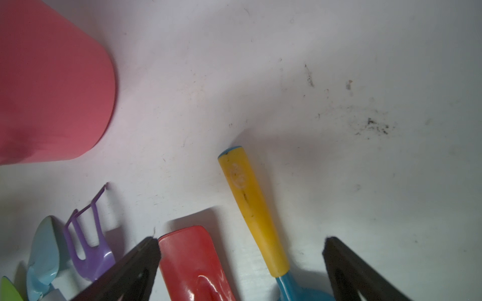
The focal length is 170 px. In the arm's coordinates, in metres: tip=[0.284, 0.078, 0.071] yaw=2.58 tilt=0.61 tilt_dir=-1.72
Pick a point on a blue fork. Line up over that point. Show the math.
Blue fork: pixel (250, 208)
Where the gripper would land: (257, 221)
Gap right in the picture ≈ -0.004 m
Gap up in the picture ≈ 0.009 m
Picture right, in the arm's axes = (cos(yaw), sin(yaw)) = (cos(2.58), sin(2.58)) = (-0.846, 0.533)
Picture up, in the arm's axes = (-sin(yaw), cos(yaw)) = (-0.533, -0.846)
Move = gap right * picture right + gap up * picture up = -0.004 * (-0.846, 0.533) + 0.009 * (-0.533, -0.846) = (-0.001, -0.010) m
Target = tip + move = (0.284, 0.078) + (-0.001, -0.010) = (0.283, 0.068) m
Length of the move = sqrt((-0.001)^2 + (-0.010)^2) = 0.010 m
Lined up already (within 0.02 m)? 0.010 < 0.02, so yes
